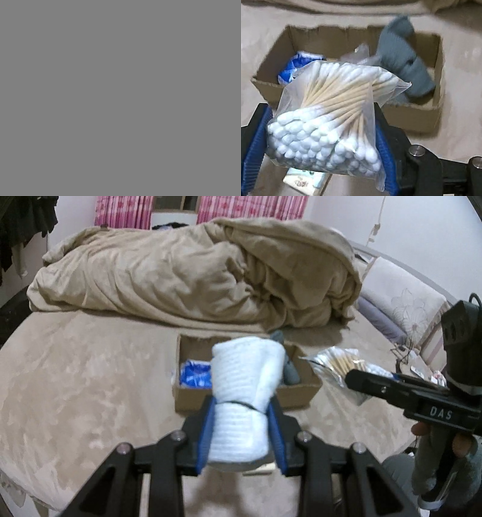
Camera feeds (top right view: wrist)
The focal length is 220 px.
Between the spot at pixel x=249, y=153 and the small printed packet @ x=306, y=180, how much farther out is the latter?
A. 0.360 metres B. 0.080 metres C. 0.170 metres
C.
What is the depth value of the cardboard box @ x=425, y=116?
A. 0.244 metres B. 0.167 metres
A.
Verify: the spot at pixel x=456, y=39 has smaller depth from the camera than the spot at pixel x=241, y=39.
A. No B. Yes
B.
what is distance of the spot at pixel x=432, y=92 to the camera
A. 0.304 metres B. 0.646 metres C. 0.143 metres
A.
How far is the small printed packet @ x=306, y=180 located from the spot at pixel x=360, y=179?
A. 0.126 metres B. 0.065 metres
B.
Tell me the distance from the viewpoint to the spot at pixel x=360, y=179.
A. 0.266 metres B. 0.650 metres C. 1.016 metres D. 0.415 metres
A.
